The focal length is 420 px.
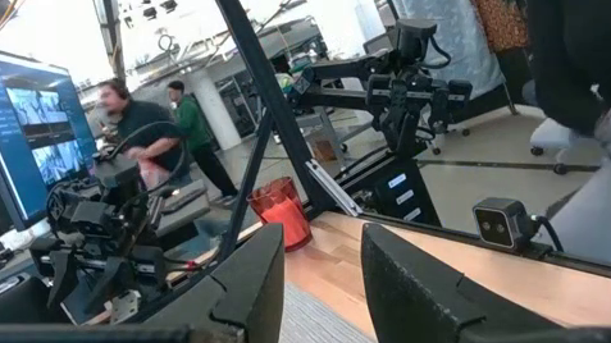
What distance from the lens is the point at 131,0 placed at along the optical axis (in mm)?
3905

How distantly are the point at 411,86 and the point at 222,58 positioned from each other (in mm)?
3643

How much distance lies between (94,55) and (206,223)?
3291mm

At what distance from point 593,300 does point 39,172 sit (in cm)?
107.0

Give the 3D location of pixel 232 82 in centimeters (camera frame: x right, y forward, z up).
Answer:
(-74.6, 418.1, 90.4)

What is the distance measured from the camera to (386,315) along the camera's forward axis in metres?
0.087

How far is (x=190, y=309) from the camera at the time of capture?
2.44 inches

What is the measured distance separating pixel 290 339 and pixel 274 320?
407mm

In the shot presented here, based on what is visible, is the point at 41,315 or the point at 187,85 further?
the point at 187,85

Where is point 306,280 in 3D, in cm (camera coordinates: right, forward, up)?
(0.1, 57.1, -15.0)

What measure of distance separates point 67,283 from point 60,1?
10.790 feet

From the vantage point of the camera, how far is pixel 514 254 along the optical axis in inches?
17.37

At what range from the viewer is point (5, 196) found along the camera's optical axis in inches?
32.43

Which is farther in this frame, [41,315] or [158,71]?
[158,71]

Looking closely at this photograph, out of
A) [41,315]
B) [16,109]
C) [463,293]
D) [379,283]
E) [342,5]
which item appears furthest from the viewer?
[342,5]

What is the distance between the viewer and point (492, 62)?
3.562 metres

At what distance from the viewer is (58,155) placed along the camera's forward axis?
3.523 feet

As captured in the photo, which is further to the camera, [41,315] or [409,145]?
[409,145]

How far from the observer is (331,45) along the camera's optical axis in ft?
12.651

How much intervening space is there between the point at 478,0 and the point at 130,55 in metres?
3.203

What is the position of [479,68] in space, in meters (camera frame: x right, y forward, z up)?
(1.474, 3.579, 0.876)

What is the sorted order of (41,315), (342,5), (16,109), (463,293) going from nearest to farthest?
1. (463,293)
2. (41,315)
3. (16,109)
4. (342,5)

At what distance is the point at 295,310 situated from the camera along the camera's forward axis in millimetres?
512
